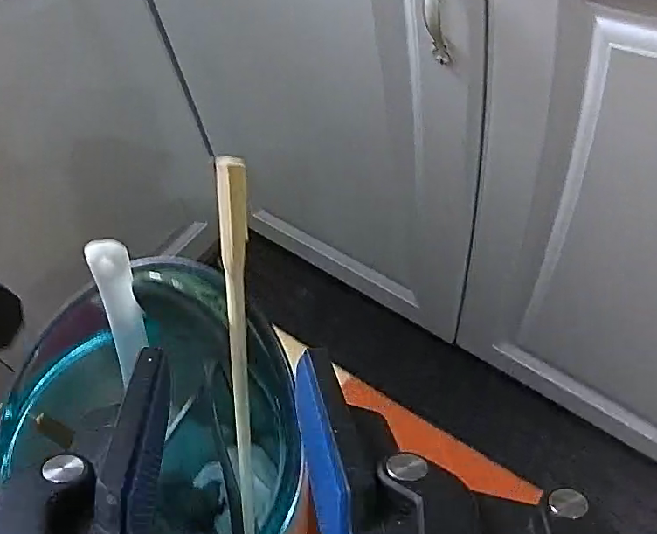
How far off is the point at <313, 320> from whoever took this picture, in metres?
0.897
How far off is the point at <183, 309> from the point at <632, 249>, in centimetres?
42.6
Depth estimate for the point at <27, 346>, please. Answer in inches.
28.1
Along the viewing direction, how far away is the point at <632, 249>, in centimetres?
44.2
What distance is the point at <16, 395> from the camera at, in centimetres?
18.1
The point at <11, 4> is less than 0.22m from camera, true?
Nope
